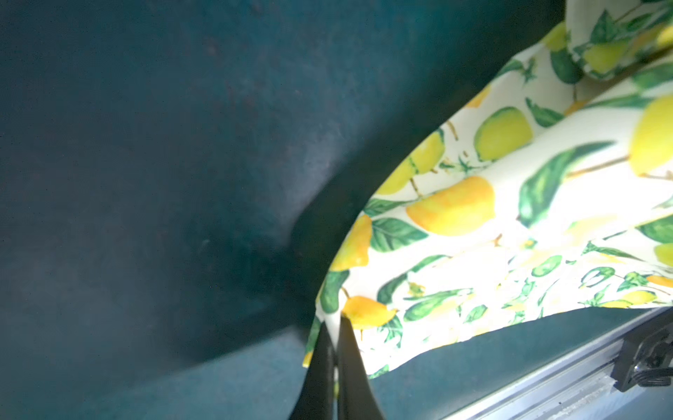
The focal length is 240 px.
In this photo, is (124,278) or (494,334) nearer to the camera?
(124,278)

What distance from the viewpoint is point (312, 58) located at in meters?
0.075

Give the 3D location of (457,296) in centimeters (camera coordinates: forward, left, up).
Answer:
(11.2, -5.9, -4.1)

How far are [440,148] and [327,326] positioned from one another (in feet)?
0.251

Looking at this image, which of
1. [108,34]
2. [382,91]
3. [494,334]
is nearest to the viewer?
[108,34]

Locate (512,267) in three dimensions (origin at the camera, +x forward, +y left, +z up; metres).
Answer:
(0.117, -0.089, -0.029)

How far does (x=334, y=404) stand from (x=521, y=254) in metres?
0.104

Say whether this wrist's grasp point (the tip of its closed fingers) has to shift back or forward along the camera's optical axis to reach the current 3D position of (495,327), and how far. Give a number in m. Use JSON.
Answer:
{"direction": "forward", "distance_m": 0.047}

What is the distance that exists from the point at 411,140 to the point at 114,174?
9.9 cm

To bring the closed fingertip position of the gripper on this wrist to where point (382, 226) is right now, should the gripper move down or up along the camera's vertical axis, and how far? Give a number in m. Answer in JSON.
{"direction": "up", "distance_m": 0.043}

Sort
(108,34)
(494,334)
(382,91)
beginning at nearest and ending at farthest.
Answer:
(108,34), (382,91), (494,334)

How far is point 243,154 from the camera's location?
0.254ft

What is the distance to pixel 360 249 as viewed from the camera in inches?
3.36

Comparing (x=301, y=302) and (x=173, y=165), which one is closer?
(x=173, y=165)

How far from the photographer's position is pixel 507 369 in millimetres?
169

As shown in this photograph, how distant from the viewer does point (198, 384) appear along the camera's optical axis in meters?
0.096

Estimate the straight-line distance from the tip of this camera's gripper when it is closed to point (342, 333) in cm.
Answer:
1.1

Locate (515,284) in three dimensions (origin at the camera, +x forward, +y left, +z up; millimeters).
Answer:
(128, -99, -41)

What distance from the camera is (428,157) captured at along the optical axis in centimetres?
9.3

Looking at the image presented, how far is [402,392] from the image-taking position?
5.47 inches

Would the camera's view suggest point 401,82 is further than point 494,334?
No

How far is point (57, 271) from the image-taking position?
7.1cm

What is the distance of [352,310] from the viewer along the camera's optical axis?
0.297 ft

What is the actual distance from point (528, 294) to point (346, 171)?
0.134 m

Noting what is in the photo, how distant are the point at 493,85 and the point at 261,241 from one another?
107mm

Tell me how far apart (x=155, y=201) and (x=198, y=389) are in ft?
0.250

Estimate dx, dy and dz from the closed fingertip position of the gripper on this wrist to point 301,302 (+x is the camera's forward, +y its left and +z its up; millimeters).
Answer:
(6, 13, 12)
